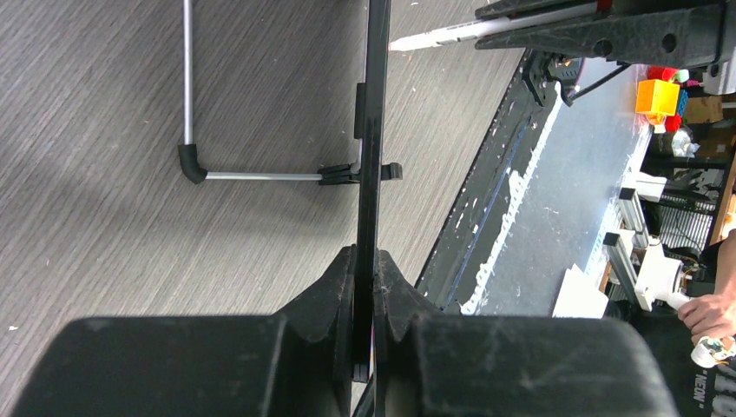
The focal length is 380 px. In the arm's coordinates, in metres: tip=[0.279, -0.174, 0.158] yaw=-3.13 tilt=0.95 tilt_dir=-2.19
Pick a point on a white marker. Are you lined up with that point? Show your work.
White marker: pixel (476, 29)
Going straight down, the gripper lands at: (229, 211)
Offset right in the picture ≈ 0.112 m
Offset up in the picture ≈ 0.115 m
Picture right, in the arm's axes = (cos(yaw), sin(yaw)) = (cos(-3.13), sin(-3.13)) = (-1.000, -0.012)
Picture up, in the arm's axes = (-sin(yaw), cos(yaw)) = (0.012, -1.000)
Move = offset right · picture right + offset up · picture up = 0.112 · (-1.000, -0.012) + 0.115 · (0.012, -1.000) = (-0.111, -0.116) m
Goal = tip + move = (0.279, -0.174) + (-0.111, -0.116) = (0.168, -0.290) m
Distance to move = √((-0.111)² + (-0.116)²) = 0.161 m
Lined up (within 0.02 m)? 0.161 ≥ 0.02, so no
